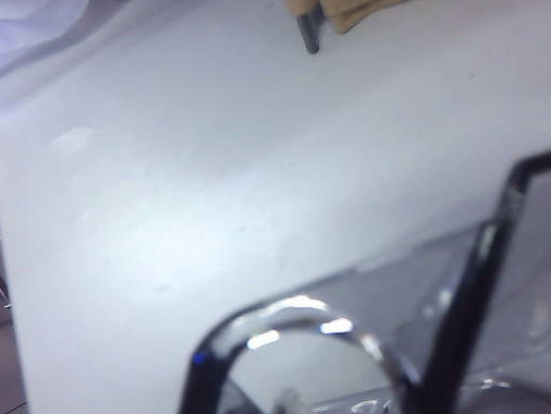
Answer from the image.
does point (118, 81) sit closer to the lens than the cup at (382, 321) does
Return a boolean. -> false
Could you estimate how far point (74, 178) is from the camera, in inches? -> 9.6 inches or so.
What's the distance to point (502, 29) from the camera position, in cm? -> That's 19.1 centimetres.
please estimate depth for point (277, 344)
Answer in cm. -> Around 17.3 centimetres.
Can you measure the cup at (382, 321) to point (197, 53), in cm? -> approx 15.9 centimetres
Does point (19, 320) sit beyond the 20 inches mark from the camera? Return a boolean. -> false
